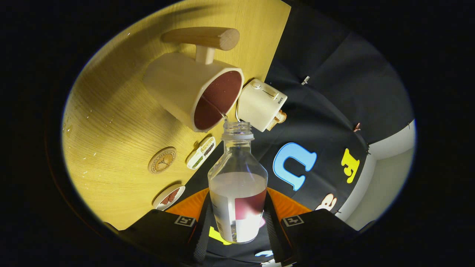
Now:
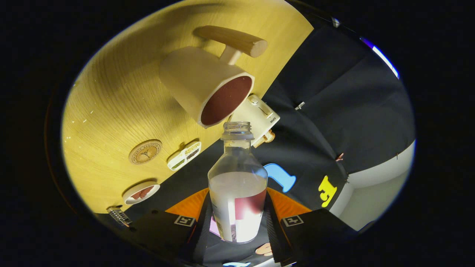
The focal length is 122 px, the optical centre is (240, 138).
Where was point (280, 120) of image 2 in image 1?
[288, 99]
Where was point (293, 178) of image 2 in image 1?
[314, 155]
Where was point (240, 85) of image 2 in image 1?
[231, 78]
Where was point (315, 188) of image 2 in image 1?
[338, 163]
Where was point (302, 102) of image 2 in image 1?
[307, 76]
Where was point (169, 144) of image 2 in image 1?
[183, 146]
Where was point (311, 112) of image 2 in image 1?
[318, 85]
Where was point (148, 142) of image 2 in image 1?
[162, 151]
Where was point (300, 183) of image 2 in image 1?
[321, 159]
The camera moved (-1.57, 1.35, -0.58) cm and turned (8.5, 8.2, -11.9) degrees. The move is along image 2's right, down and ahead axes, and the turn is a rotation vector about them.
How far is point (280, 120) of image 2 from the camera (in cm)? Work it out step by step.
Match in image 1: (288, 99)
Lens distortion: too large to triangulate
Depth by eye ≈ 99.9 cm
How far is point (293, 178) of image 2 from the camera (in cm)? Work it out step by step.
Match in image 1: (314, 155)
Lens distortion: too large to triangulate
Depth by eye ≈ 81.7 cm
